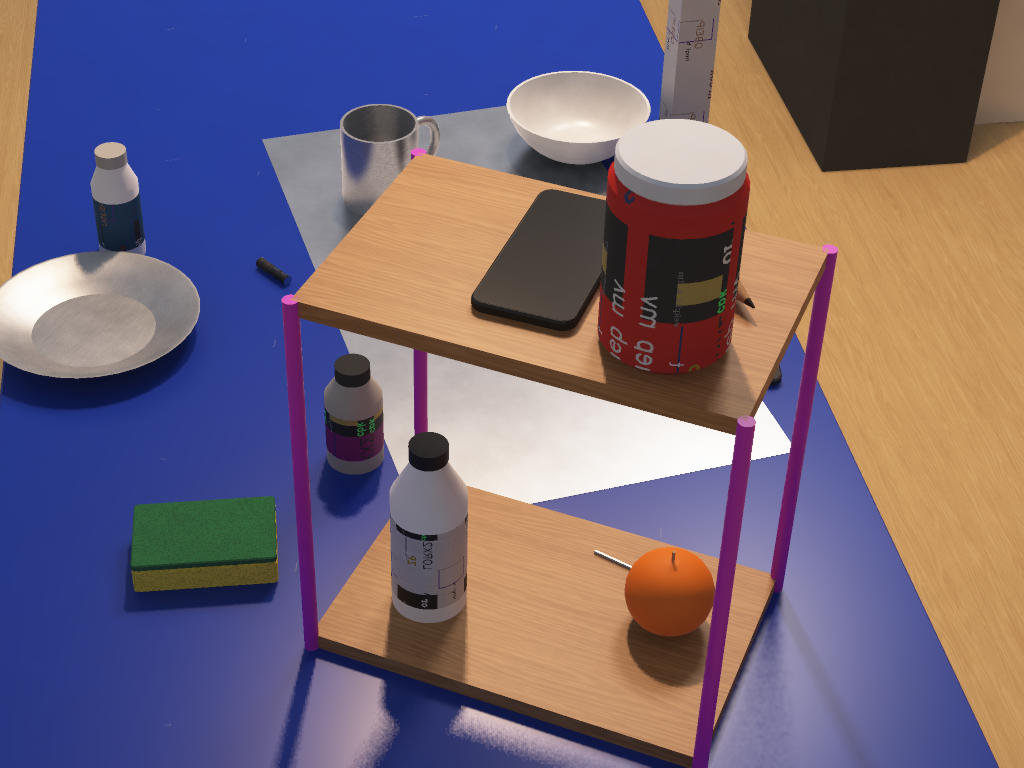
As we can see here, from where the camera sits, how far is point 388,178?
1.855m

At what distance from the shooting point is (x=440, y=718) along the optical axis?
1.355m

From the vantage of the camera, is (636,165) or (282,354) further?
(282,354)

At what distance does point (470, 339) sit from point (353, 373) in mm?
357

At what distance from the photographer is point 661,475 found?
1576 mm

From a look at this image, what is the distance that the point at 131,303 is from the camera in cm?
174.9

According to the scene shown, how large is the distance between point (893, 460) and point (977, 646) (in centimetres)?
39.6

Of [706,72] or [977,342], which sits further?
[977,342]

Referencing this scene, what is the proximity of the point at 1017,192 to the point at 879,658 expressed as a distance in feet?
7.290

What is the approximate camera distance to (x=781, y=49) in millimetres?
3678

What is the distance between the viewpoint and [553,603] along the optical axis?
143.2cm

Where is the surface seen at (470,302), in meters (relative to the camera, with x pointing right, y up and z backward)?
(-0.028, 0.054, -1.207)

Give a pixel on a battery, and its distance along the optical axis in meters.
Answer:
(273,271), 1.787 meters

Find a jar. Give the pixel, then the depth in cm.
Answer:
(672,245), 108.3 cm

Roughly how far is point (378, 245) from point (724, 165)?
28.3cm

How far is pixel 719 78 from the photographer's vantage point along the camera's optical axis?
12.374 ft

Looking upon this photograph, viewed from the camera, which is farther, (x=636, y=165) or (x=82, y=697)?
(x=82, y=697)

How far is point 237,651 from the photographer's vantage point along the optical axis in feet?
4.601

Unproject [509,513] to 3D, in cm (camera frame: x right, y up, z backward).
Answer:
(-0.2, -10.8, -151.3)
